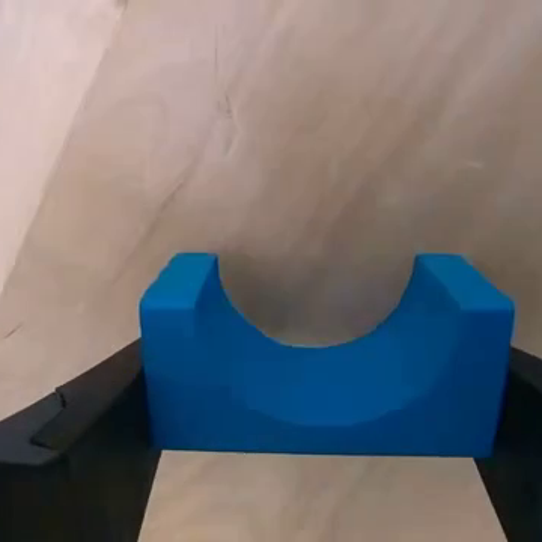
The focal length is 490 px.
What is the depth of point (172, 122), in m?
0.106
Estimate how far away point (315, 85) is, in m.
0.102
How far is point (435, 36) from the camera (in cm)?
9.8
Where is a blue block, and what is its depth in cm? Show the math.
Position in the image: (392, 393)
Endpoints: (144, 349), (508, 356)
Apparent size = √((508 − 144)² + (356 − 349)²) = 364 px
Actual size ≈ 6.0 cm
Distance from the camera = focal length × actual size ÷ apparent size = 490 × 6.0 ÷ 364 = 8.1 cm
